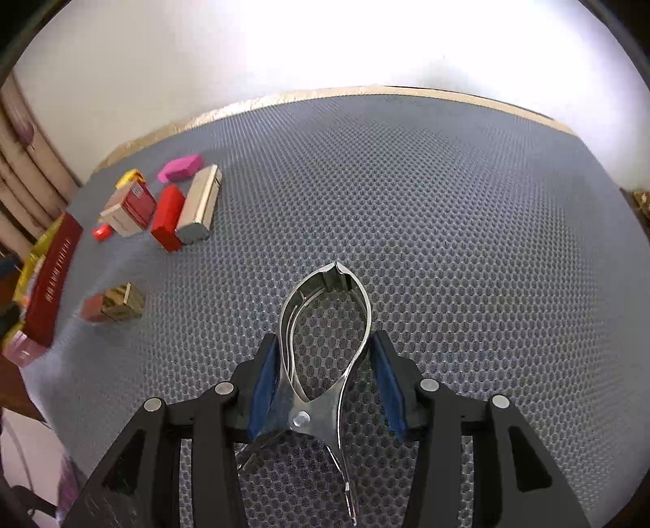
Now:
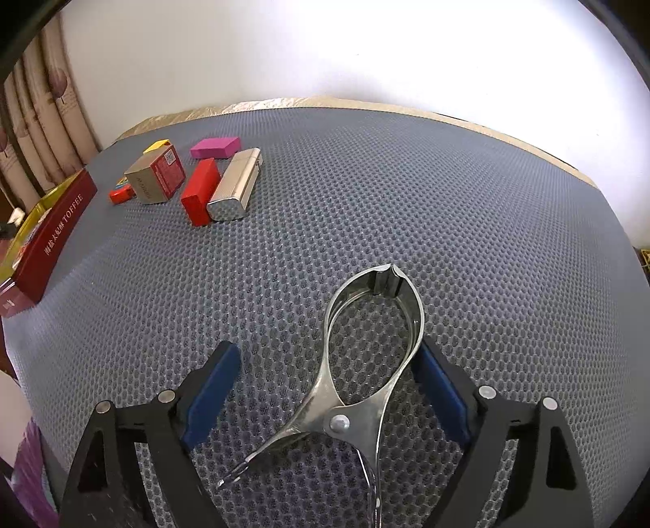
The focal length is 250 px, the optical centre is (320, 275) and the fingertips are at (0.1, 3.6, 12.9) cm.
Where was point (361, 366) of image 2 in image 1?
[320, 361]
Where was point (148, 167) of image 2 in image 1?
[119, 205]
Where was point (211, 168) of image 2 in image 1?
[173, 196]
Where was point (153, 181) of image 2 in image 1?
[127, 216]
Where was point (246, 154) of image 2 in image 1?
[205, 172]
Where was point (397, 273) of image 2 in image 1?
[341, 270]
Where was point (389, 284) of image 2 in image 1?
[340, 280]
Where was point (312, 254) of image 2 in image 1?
[270, 261]
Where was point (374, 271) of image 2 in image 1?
[320, 272]
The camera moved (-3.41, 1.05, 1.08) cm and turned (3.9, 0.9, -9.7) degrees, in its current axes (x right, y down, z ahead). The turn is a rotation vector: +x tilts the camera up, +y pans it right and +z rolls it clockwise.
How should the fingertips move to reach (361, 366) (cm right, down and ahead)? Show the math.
Match in image 1: (320, 361)
Lens distortion: small
Without the rotation = (320, 361) rotated by (-3.9, -0.9, 9.7) degrees = (300, 379)
Parallax in x = 300 − 361 = -61 px
Pixels from centre = 300 − 320 = -20 px
Depth = (focal length × move right − pixels from centre × move ahead) / parallax = (250 × (-3.41) − (-20) × 1.08) / (-61) = (-852.5 − (-21.6)) / (-61) = -830.9 / (-61) = 13.6 cm
Right of the camera ≈ 2.3 cm
Down from the camera ≈ 5.2 cm
Offset = (right, down, depth) − fingertips = (2.3, 5.2, 13.6) − (0.1, 3.6, 12.9) = (2.2, 1.6, 0.7) cm
Would the fingertips close on that exact spot? maybe
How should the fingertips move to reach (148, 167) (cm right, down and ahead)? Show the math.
Match in image 1: (119, 205)
Lens distortion: too large to triangulate
Depth ≈ 19.2 cm
Right of the camera ≈ -17.5 cm
Down from the camera ≈ -11.0 cm
Offset = (right, down, depth) − fingertips = (-17.5, -11.0, 19.2) − (0.1, 3.6, 12.9) = (-17.6, -14.6, 6.3) cm
Would the fingertips close on that exact spot? no
